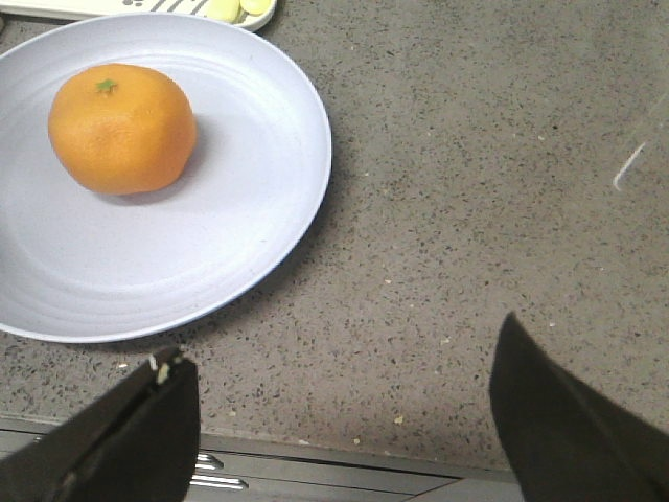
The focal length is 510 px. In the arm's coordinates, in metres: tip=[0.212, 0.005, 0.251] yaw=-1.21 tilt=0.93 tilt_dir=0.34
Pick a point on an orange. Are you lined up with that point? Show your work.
Orange: pixel (121, 120)
Spot straight below the gripper: (337, 475)
Gap right in the image ~ -0.105 m
Gap up in the image ~ 0.153 m
Image right, in the arm's axes = (cos(yaw), sin(yaw)) = (cos(-1.21), sin(-1.21)) = (0.353, -0.936)
Image up, in the arm's axes = (-sin(yaw), cos(yaw)) = (0.936, 0.353)
Move = gap right * image right + gap up * image up = -0.105 * (0.353, -0.936) + 0.153 * (0.936, 0.353) = (0.106, 0.152) m
New position = tip + move = (0.212, 0.005) + (0.106, 0.152) = (0.318, 0.157) m
Distance to move = sqrt(0.106**2 + 0.152**2) = 0.185 m
Lined up (within 0.02 m)? 0.185 >= 0.02, so no
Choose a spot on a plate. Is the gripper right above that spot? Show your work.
Plate: pixel (98, 267)
Spot straight below the gripper: (337, 475)
Gap right in the image ~ -0.129 m
Gap up in the image ~ 0.104 m
Image right, in the arm's axes = (cos(yaw), sin(yaw)) = (cos(-1.21), sin(-1.21)) = (0.353, -0.936)
Image up, in the arm's axes = (-sin(yaw), cos(yaw)) = (0.936, 0.353)
Move = gap right * image right + gap up * image up = -0.129 * (0.353, -0.936) + 0.104 * (0.936, 0.353) = (0.052, 0.157) m
New position = tip + move = (0.212, 0.005) + (0.052, 0.157) = (0.264, 0.162) m
Distance to move = sqrt(0.052**2 + 0.157**2) = 0.165 m
Lined up (within 0.02 m)? 0.165 >= 0.02, so no
